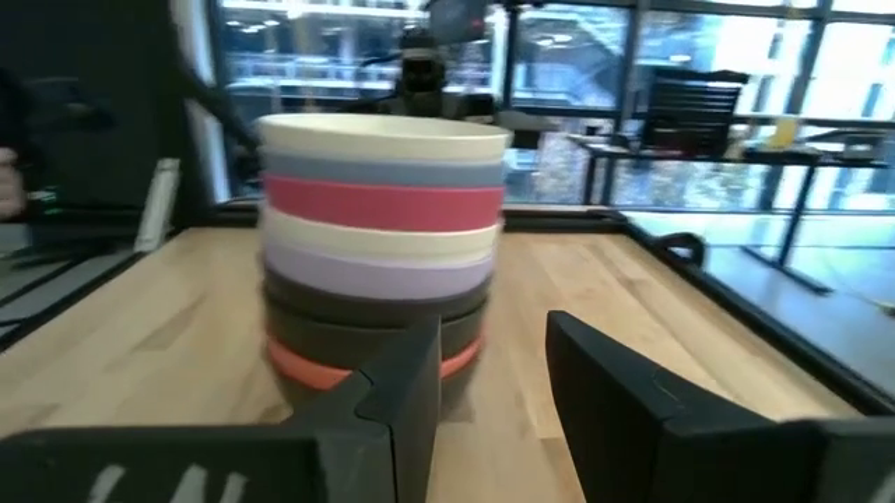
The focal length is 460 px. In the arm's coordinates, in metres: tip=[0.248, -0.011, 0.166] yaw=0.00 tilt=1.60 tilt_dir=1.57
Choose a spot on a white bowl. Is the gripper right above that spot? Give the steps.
White bowl: pixel (327, 134)
Where the gripper would land: below the picture
Gap right in the picture ≈ -0.071 m
Gap up in the picture ≈ 0.122 m
Picture right, in the arm's axes = (cos(yaw), sin(yaw)) = (cos(0.00), sin(0.00)) = (1.000, 0.000)
Picture up, in the arm's axes = (-sin(yaw), cos(yaw)) = (0.000, 1.000)
Move = gap right * picture right + gap up * picture up = -0.071 * (1.000, 0.000) + 0.122 * (0.000, 1.000) = (-0.071, 0.122) m
Goal = tip + move = (0.248, -0.011) + (-0.071, 0.122) = (0.177, 0.111) m
Length of the move = sqrt((-0.071)^2 + 0.122^2) = 0.141 m
Lined up (within 0.02 m)? 0.141 >= 0.02, so no
